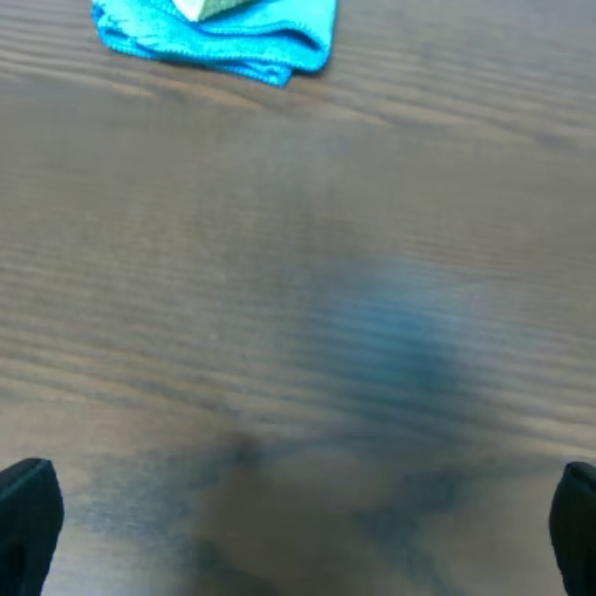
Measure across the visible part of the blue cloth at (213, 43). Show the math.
Real size ~ 13.3 cm
Endpoints: (105, 43), (330, 43)
Size in the image = 330 - 105 = 225 px
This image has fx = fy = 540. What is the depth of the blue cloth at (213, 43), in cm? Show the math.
Depth = focal length * real size / size in the image = 540 * 13.3 / 225 = 31.9 cm
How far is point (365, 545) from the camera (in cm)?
19.5
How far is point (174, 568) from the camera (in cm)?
18.7
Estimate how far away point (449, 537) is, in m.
0.199
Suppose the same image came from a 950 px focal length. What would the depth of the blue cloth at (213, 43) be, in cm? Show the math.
Depth = focal length * real size / size in the image = 950 * 13.3 / 225 = 56.2 cm
